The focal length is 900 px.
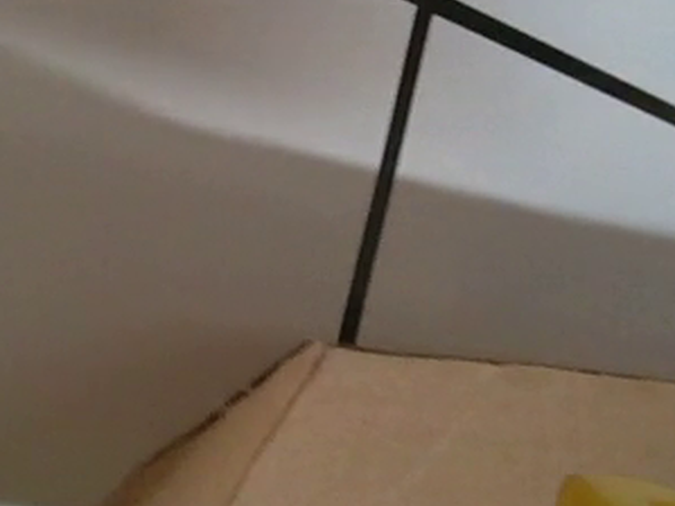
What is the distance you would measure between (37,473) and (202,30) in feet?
0.218

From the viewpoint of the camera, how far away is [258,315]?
0.455 feet

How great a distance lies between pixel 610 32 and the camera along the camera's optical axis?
180mm

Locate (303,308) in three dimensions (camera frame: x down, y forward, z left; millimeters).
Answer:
(9, 144, 6)

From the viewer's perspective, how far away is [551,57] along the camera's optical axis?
0.171m

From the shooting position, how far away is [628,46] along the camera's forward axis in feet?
0.604

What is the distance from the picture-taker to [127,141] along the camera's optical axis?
121mm

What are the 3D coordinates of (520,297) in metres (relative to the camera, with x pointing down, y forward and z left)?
(0.008, 0.174, -0.033)

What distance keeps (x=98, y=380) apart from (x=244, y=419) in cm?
2.5

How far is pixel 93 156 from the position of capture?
0.389 feet

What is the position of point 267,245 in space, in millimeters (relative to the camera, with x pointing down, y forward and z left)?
(-1, 138, 11)

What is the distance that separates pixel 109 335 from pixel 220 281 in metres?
0.019

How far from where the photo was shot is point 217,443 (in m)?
0.136

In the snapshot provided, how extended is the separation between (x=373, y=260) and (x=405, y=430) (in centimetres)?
2.9

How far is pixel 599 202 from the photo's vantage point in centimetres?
18.5

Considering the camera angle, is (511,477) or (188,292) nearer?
(188,292)

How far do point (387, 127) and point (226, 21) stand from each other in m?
0.035

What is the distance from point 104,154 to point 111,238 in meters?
0.012

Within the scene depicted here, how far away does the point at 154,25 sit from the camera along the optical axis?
121 millimetres

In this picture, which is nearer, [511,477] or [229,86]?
[229,86]

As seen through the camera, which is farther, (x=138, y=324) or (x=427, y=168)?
(x=427, y=168)
